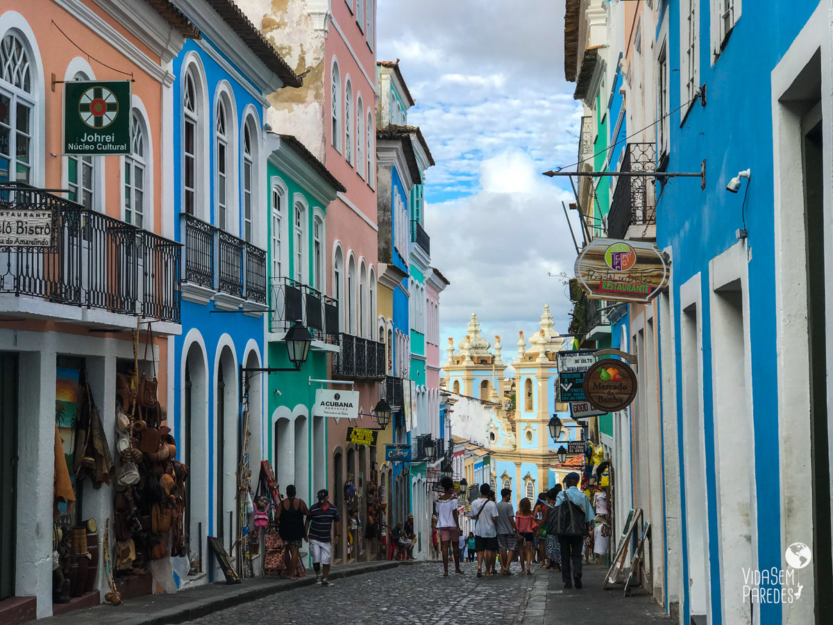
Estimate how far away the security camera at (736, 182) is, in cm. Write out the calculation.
Opposite edges: (726, 190), (750, 168)
Real size ≈ 20.6 cm
Size in pixels = √((750 - 726)² + (190 - 168)²) = 33 px
Focal length ≈ 1150 px
Distance = focal length · real size / size in pixels = 1150 · 20.6 / 33 = 717.9 cm
